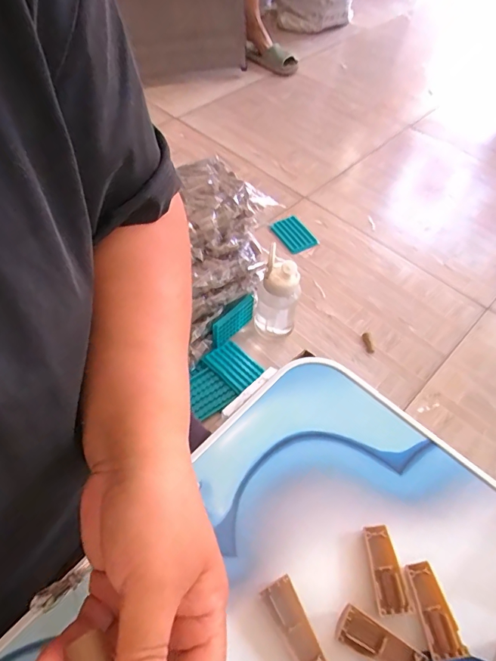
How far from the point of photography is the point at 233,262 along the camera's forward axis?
0.873m

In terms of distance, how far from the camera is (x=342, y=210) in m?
1.269

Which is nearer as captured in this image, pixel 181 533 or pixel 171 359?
pixel 181 533

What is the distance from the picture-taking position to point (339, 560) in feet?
0.898

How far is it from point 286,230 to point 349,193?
368mm

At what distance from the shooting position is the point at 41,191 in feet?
0.639

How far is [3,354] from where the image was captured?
184 mm

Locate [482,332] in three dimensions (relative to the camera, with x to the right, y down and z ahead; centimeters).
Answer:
(56.9, 0.5, 104.3)

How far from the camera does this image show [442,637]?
0.811 feet

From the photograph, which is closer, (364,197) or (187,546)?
(187,546)

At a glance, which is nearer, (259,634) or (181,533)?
(181,533)

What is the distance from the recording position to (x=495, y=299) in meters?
1.100

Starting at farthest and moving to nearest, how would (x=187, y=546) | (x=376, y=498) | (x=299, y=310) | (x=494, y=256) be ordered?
(x=494, y=256) > (x=299, y=310) > (x=376, y=498) > (x=187, y=546)

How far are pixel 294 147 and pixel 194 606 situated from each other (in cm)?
147.5

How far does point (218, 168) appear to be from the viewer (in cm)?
93.1

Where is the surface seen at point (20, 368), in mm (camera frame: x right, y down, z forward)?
(-101, 17, 191)

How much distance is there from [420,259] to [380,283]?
16.8 cm

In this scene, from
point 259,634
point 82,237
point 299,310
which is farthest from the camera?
point 299,310

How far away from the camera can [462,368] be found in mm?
984

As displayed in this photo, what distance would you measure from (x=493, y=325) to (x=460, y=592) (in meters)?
0.935

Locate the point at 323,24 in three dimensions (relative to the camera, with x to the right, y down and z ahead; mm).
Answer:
(330, -1327, 1862)

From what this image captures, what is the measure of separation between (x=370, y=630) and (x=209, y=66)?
1977 millimetres

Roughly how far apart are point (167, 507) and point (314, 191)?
1281 millimetres
